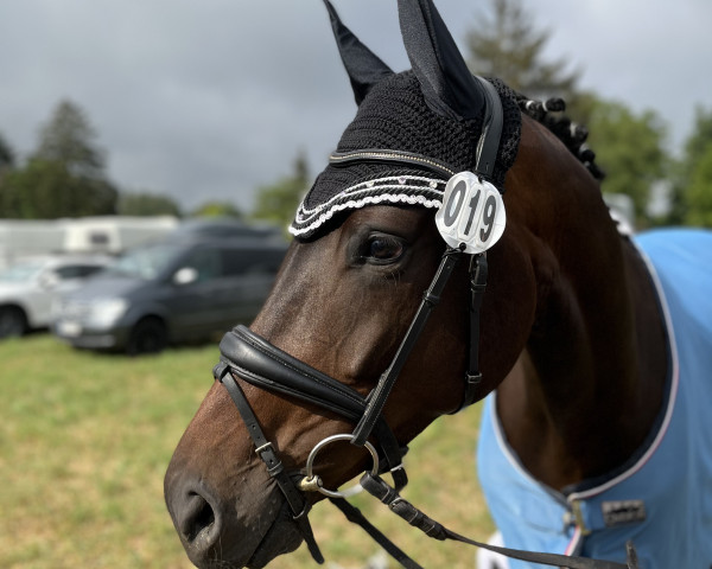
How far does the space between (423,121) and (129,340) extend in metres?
8.58

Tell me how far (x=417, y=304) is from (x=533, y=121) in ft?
2.35

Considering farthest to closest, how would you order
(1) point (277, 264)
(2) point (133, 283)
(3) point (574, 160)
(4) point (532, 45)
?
1. (4) point (532, 45)
2. (1) point (277, 264)
3. (2) point (133, 283)
4. (3) point (574, 160)

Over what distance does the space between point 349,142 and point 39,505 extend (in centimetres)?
397

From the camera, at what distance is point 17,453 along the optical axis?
194 inches

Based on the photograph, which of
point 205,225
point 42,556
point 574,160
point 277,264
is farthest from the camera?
point 205,225

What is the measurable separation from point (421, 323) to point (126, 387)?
6.78 metres

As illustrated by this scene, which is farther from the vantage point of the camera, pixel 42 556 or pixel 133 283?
pixel 133 283

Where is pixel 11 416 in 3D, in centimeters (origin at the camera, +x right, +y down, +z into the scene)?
(-365, 140, 595)

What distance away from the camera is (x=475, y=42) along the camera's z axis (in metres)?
30.6

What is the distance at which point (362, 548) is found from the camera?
11.3 feet

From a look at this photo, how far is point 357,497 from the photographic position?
13.3ft

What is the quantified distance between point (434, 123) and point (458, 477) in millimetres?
3801

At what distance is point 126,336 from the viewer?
8789 mm

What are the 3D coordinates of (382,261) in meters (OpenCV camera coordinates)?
(0.06, -0.05, 1.19)

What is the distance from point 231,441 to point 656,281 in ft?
4.90

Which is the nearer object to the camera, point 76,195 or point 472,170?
point 472,170

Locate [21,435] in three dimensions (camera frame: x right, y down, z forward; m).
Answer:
(-3.18, 1.44, 5.34)

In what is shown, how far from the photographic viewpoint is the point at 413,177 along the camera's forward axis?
1.21m

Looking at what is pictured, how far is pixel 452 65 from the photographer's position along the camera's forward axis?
1.19 m

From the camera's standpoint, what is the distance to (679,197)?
52500 mm

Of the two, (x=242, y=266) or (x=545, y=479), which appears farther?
(x=242, y=266)

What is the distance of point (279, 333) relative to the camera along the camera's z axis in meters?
1.22
